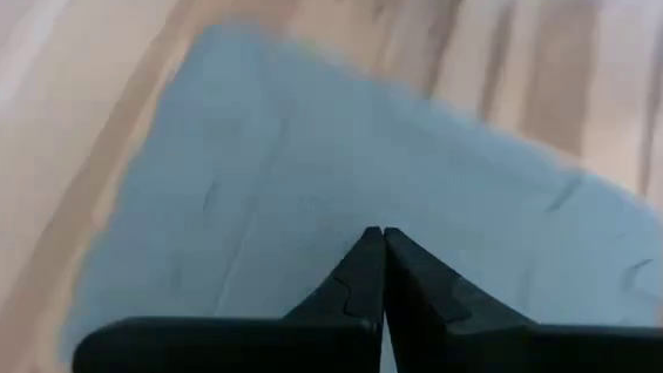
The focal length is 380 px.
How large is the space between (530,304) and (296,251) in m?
0.12

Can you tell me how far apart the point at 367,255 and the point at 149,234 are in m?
0.10

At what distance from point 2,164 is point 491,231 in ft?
0.67

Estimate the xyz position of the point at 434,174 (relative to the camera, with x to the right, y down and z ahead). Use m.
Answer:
(0.050, -0.006, 0.183)

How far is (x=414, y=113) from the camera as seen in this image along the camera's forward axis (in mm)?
189

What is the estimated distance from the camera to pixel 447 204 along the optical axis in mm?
182

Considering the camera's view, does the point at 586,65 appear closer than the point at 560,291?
No

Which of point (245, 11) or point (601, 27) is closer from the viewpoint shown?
point (245, 11)

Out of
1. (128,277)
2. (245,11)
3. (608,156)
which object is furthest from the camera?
(608,156)

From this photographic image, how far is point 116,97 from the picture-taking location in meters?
0.15

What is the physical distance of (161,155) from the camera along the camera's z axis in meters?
0.15

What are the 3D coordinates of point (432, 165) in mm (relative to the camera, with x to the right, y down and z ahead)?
(49, -10, 184)

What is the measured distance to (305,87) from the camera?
0.573 ft

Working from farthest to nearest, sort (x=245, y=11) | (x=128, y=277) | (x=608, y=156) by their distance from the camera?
(x=608, y=156), (x=245, y=11), (x=128, y=277)

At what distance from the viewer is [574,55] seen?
22.6 centimetres

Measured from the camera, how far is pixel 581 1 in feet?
0.78

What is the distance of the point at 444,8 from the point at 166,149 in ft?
0.54

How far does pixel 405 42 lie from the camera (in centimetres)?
19.7

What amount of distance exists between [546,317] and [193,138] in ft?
0.60

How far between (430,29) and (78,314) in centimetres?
20.5

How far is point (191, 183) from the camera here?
0.15 meters

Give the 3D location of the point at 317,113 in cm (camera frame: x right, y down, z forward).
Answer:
(-0.6, -3.3, 17.3)

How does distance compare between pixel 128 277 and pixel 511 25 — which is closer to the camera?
pixel 128 277
